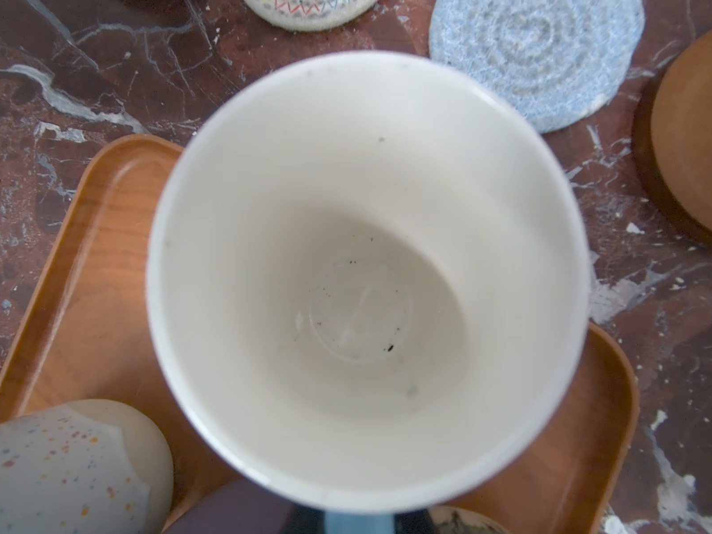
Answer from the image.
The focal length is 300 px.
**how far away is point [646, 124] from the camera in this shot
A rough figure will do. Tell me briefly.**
In this image, the depth of point [646, 124] is roughly 0.15 m.

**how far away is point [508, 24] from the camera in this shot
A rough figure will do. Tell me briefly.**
In this image, the depth of point [508, 24] is roughly 0.16 m.

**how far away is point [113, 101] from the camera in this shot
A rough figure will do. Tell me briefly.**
In this image, the depth of point [113, 101] is roughly 0.19 m.

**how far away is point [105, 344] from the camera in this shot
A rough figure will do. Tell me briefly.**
In this image, the depth of point [105, 344] is roughly 0.18 m.

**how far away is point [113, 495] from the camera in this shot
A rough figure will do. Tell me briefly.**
In this image, the depth of point [113, 495] is roughly 0.12 m.

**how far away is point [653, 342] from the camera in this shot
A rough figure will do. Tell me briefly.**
In this image, the depth of point [653, 342] is roughly 0.15 m.

